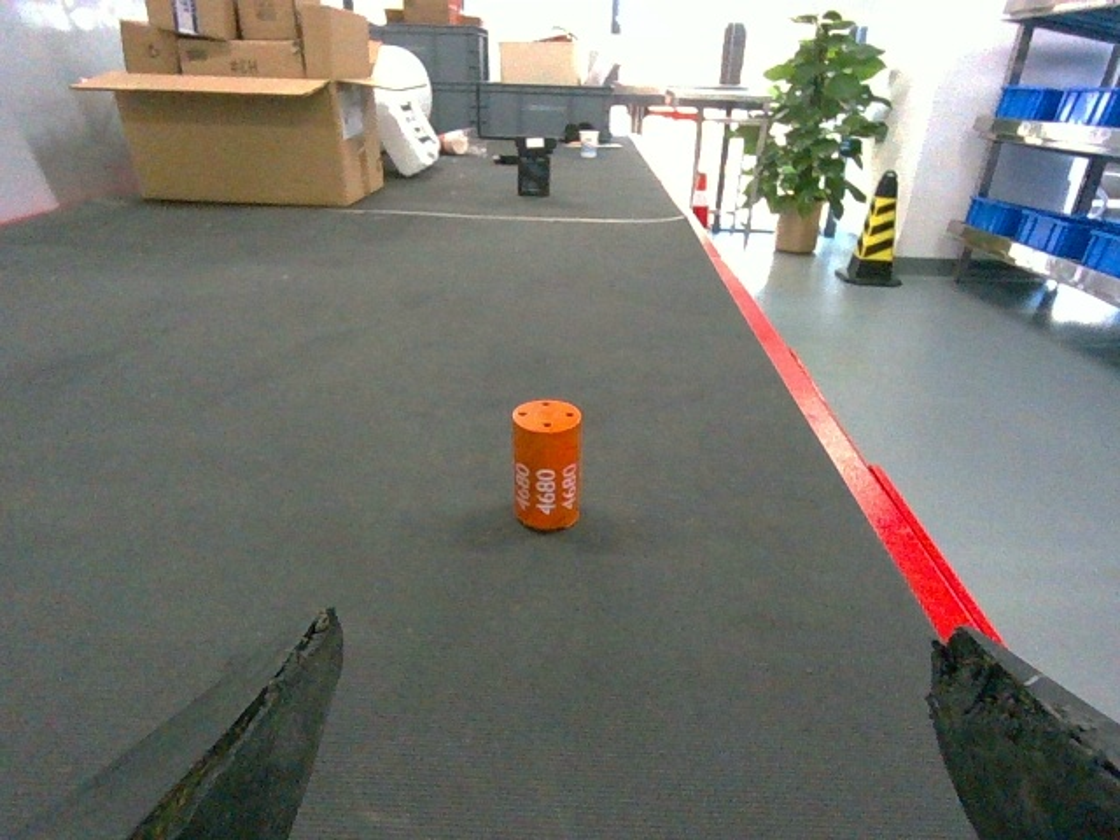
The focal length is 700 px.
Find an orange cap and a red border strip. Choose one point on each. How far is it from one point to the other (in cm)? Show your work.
Orange cap: pixel (546, 462), depth ≈ 44.9 cm
Red border strip: pixel (875, 499), depth ≈ 52.7 cm
Offset across the image ≈ 24.7 cm
Depth offset = 52.7 − 44.9 = 7.8 cm
Straight-line distance = √(offset across the image² + depth offset²) = √(24.7² + 7.8²) = 25.9 cm
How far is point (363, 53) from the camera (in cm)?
153.4
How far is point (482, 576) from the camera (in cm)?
43.3
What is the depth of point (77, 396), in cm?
64.9
